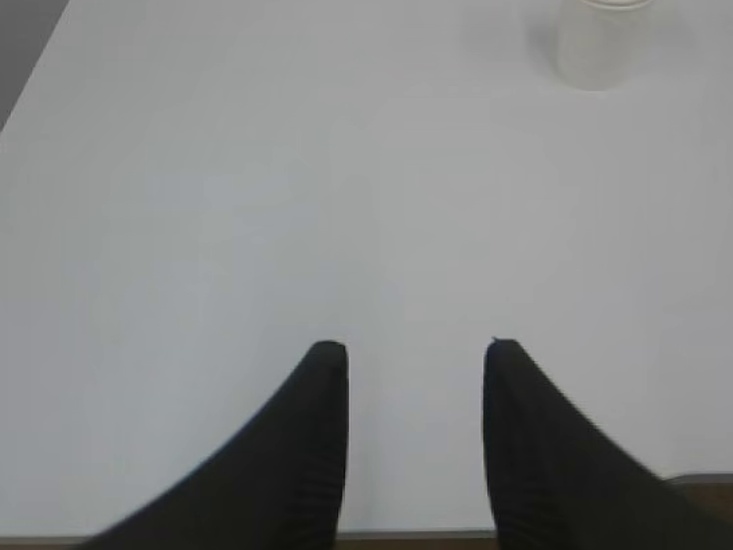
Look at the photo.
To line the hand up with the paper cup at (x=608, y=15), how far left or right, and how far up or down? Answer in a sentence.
The lateral and vertical move bringing the gripper in line with the paper cup at (x=608, y=15) is 132 mm to the right and 39 mm up.
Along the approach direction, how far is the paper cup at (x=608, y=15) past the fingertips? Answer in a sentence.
Only counting the approach direction, the paper cup at (x=608, y=15) is forward of the fingertip plane by 364 mm.
